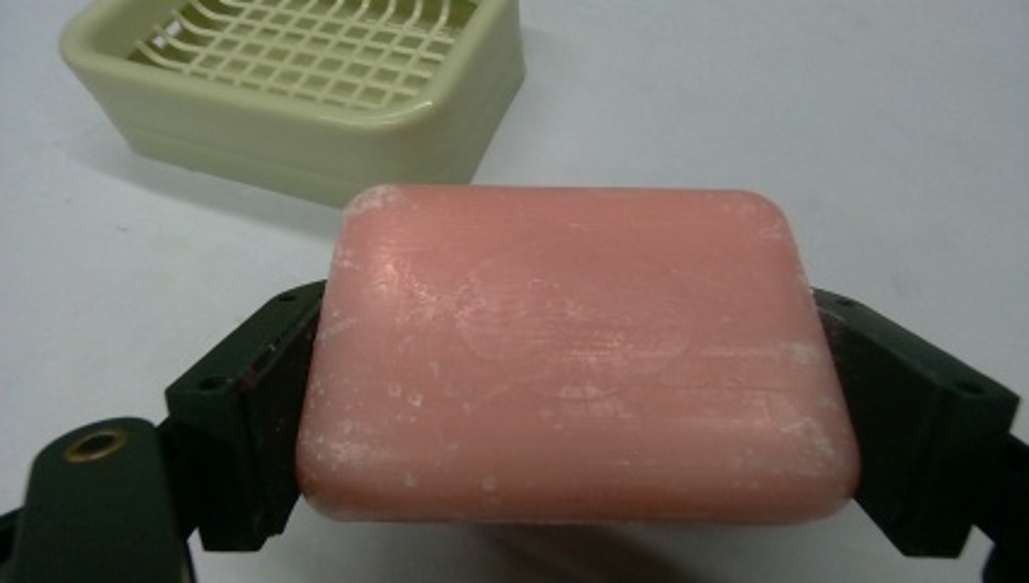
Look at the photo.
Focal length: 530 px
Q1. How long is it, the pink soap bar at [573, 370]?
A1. around 7.0 cm

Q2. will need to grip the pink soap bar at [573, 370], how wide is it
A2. around 4.9 cm

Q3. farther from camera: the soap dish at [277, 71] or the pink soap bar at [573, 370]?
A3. the soap dish

